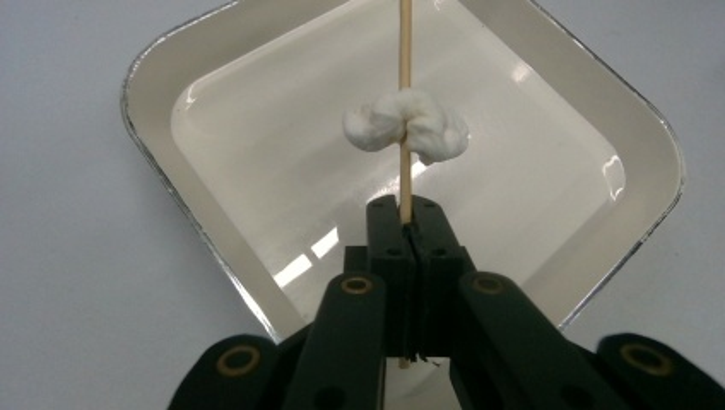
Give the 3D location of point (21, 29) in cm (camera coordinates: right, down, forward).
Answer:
(-13.0, -6.7, 14.1)

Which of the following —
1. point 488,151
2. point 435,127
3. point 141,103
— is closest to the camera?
point 435,127

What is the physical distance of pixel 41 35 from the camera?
5.54 inches

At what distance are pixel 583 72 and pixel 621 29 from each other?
5.7 centimetres

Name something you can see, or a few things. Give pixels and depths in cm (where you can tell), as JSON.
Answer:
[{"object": "skewer", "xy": [406, 52]}, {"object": "glossy cream rectangular tray", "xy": [257, 128], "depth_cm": 13.4}]

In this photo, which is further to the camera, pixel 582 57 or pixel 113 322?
pixel 582 57

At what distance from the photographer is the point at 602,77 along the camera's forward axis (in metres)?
0.140

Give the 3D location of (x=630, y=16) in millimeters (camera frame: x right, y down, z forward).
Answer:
(129, -92, 178)

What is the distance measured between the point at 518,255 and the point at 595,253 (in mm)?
25

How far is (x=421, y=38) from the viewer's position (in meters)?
0.156

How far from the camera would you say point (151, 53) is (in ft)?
0.396

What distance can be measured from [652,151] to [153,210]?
17.8 cm

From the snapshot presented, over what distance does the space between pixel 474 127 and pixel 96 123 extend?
13.8 cm

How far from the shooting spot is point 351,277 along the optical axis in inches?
2.92

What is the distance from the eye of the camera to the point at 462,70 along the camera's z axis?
153 mm

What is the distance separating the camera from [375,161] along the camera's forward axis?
134mm

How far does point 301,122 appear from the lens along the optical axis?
13.7 cm
